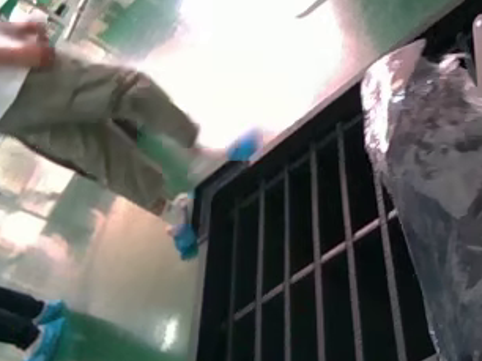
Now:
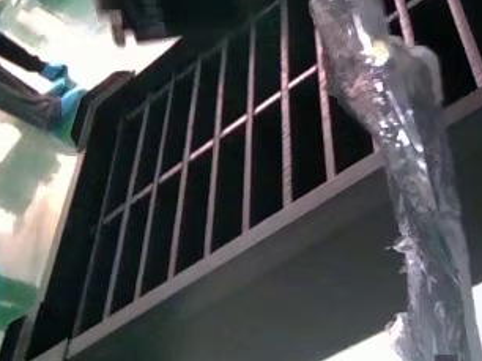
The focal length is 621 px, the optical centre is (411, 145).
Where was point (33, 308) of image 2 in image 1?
out of view
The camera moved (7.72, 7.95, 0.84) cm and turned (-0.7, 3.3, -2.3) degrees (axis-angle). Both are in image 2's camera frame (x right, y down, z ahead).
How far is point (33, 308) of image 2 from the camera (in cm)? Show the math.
Match in image 1: out of view, so can't triangulate
Depth by eye ≈ 50.0 cm
